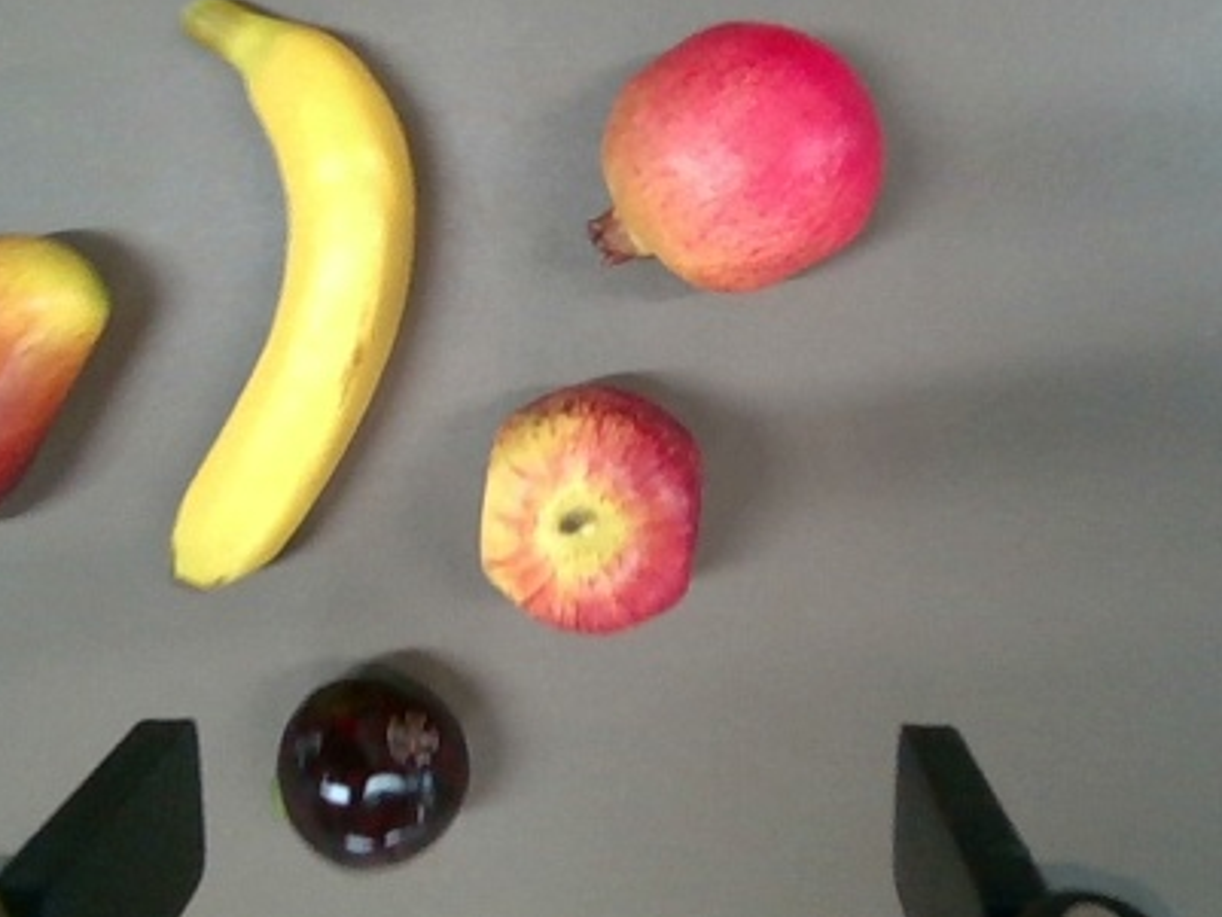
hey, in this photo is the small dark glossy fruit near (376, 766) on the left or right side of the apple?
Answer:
Left.
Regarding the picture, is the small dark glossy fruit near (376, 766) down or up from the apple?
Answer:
Down.
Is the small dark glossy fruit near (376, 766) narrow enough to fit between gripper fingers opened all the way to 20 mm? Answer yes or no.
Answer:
No.
